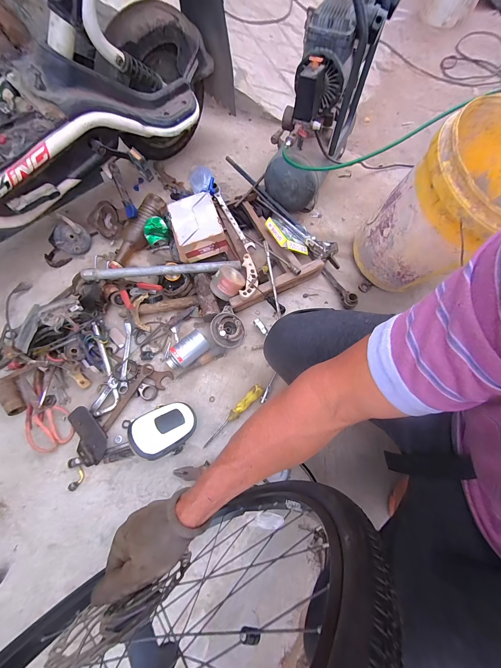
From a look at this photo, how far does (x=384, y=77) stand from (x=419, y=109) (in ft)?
0.867

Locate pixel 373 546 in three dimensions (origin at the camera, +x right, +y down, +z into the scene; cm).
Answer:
(11.4, 19.8, 23.7)

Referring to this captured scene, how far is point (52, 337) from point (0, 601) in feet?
1.793

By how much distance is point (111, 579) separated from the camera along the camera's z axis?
0.973 feet

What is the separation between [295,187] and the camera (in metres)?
0.771

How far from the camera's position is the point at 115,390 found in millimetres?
659

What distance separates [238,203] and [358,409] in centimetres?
79.7

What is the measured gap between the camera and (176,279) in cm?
76.4

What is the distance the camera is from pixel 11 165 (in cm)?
59.6

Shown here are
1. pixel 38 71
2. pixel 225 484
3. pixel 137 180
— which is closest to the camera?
pixel 225 484

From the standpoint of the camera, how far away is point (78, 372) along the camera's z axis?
2.129ft

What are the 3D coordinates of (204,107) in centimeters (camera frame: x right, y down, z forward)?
(-20.2, -99.6, 112.3)

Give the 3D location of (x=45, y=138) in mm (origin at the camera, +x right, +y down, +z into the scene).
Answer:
(-482, -461, 602)

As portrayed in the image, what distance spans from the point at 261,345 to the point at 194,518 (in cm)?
45.9

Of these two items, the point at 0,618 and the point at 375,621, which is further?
the point at 0,618

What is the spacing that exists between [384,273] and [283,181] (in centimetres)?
40.8

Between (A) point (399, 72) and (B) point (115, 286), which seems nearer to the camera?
(B) point (115, 286)

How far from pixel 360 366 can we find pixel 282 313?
497mm

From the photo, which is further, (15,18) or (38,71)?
(15,18)

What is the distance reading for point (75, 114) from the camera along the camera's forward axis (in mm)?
614

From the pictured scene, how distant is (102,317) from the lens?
2.407 ft

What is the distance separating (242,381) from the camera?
694 mm

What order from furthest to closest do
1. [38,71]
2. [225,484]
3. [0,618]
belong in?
[38,71] > [0,618] > [225,484]
